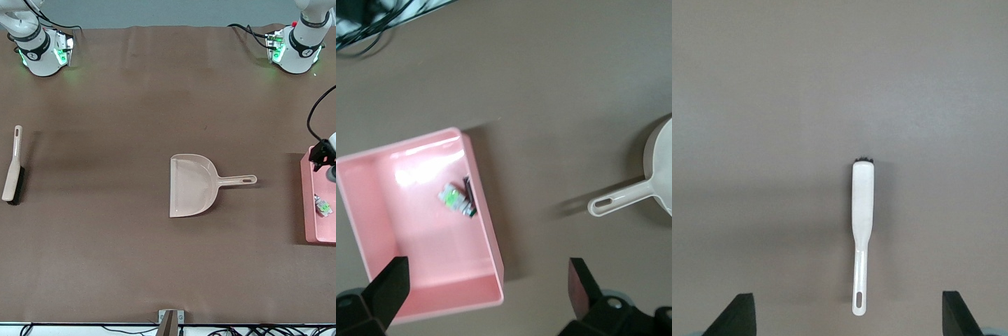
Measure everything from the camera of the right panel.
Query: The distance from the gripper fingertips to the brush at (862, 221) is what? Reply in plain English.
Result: The brush at (862, 221) is located 41.3 cm from the end effector's fingertips.
